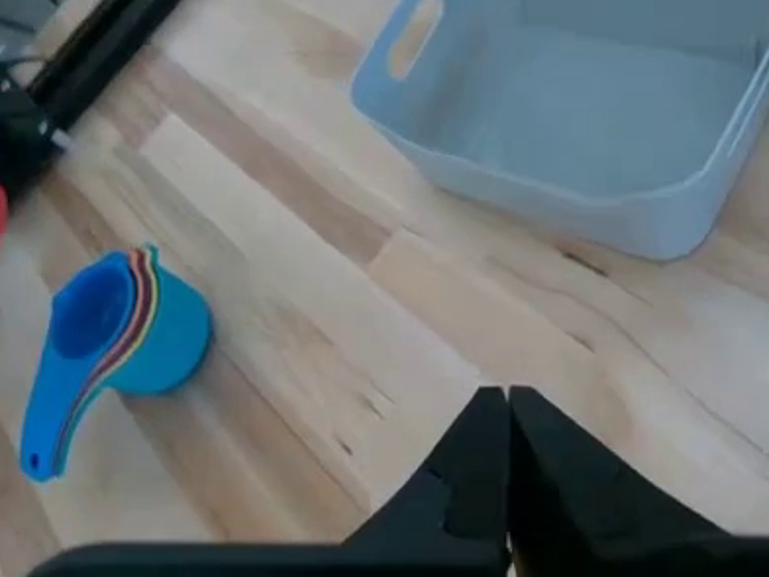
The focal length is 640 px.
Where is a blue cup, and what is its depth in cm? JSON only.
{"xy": [130, 316], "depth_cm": 37.1}
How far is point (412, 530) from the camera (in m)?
0.060
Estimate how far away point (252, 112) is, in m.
0.501
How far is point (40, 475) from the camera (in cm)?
36.7
